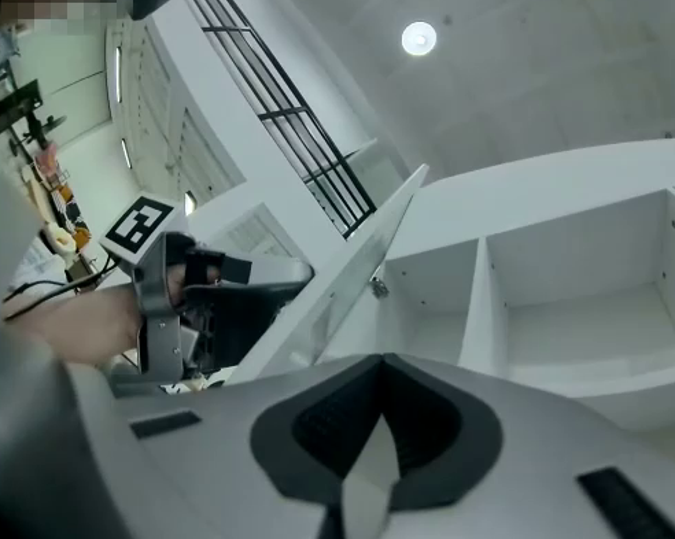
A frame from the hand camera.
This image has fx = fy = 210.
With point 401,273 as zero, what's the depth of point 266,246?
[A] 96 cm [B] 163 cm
B
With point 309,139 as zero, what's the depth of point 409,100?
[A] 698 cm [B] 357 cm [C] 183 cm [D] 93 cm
D
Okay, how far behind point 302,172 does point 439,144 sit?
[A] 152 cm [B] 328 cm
A
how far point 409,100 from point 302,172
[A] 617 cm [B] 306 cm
B
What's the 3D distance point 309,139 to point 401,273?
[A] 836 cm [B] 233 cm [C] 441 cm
B
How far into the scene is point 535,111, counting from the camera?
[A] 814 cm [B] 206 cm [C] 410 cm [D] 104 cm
B
